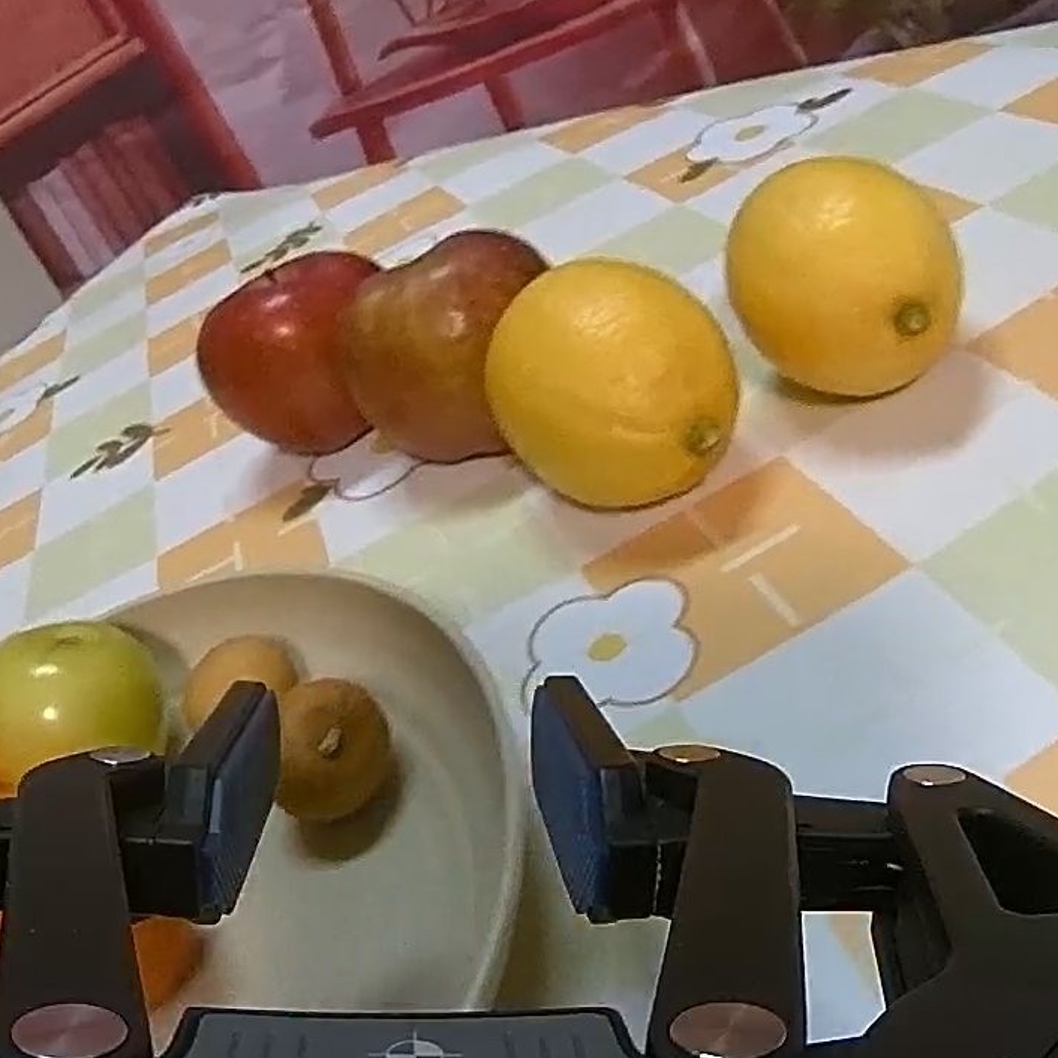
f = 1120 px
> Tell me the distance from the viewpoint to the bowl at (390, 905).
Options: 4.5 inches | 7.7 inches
7.7 inches
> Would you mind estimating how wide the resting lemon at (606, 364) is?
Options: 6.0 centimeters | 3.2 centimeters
6.0 centimeters
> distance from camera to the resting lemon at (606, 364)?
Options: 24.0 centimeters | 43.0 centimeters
24.0 centimeters
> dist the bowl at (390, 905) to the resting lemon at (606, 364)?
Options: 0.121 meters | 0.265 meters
0.121 meters
